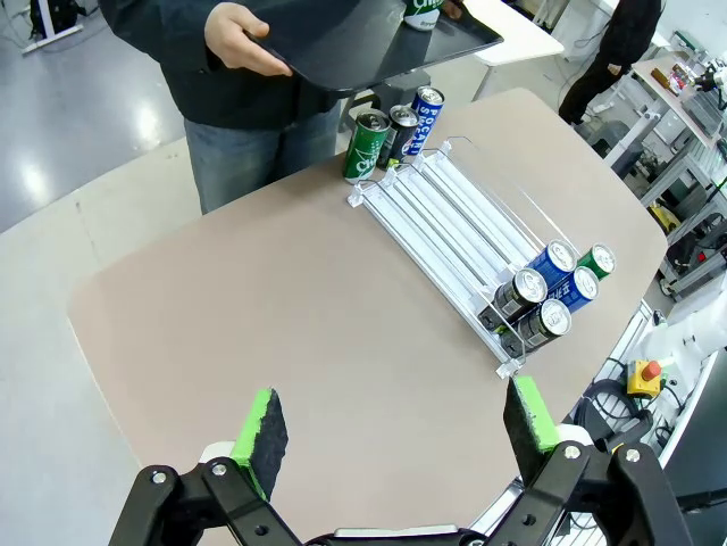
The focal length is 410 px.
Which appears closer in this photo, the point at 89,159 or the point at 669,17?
the point at 89,159

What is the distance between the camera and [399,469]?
0.500 m

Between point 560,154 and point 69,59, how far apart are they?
2743 millimetres

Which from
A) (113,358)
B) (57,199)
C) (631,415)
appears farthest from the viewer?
(57,199)

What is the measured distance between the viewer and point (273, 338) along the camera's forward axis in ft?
1.777

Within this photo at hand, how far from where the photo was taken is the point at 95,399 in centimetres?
116.4

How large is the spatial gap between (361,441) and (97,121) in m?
2.064

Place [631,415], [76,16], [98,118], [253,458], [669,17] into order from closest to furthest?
[253,458] < [631,415] < [98,118] < [76,16] < [669,17]

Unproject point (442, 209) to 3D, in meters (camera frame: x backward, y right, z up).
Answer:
(-0.706, 0.139, 0.119)

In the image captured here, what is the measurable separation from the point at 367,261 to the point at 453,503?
1.235 feet

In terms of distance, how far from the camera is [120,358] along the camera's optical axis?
0.477m

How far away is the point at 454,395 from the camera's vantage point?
22.23 inches

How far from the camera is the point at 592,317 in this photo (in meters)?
0.691

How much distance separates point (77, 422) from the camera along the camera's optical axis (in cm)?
111.1

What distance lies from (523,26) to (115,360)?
5.380 ft

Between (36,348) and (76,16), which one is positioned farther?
(76,16)

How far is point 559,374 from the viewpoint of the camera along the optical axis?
0.620 metres

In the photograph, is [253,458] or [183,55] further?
[183,55]

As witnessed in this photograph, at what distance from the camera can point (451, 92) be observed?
7.732 ft

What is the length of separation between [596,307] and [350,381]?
1.649ft

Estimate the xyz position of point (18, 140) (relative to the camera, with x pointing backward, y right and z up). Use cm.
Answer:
(-152.7, -181.5, 72.4)

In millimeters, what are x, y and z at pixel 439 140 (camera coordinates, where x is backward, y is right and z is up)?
(-798, 154, 279)

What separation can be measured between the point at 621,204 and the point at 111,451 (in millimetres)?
1684
